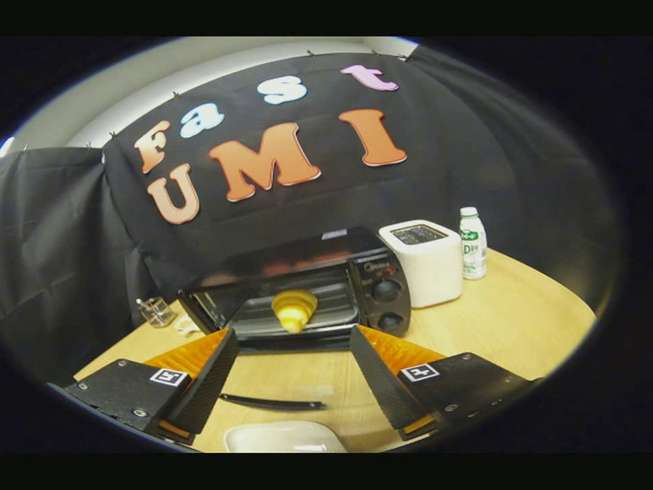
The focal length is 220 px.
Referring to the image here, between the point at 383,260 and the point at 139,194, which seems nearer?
the point at 383,260

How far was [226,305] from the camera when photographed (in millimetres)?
406

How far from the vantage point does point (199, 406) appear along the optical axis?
0.058 meters

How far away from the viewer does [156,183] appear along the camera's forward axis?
83.5 centimetres

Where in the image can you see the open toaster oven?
(320, 289)

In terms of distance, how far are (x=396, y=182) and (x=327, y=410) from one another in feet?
2.745

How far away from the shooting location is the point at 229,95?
709 millimetres

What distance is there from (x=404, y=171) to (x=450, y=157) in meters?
0.242

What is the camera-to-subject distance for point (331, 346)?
1.047ft

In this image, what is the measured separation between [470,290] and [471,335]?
15.0cm

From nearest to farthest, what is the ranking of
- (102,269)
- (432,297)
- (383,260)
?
(383,260) < (432,297) < (102,269)

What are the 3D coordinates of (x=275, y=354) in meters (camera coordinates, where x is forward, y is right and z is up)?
(0.361, -0.088, -0.235)

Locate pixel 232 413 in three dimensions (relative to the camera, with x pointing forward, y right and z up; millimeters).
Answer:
(213, -126, -287)

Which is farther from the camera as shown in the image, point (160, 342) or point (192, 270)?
point (192, 270)

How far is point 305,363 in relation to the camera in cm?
32.5

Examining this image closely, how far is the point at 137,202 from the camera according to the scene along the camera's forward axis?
866 mm

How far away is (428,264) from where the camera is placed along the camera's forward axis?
0.355 m

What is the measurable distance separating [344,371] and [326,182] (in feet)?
2.399
